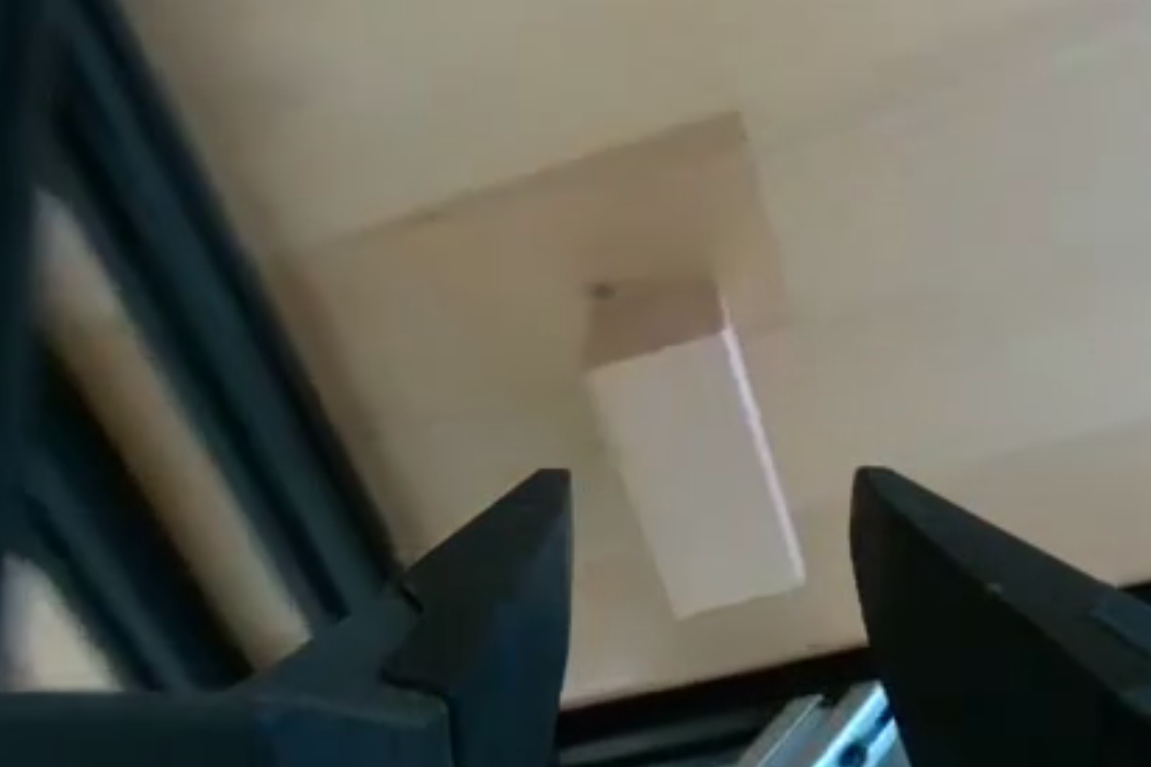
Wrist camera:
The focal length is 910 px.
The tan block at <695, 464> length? About 74 millimeters
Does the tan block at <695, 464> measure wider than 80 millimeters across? No
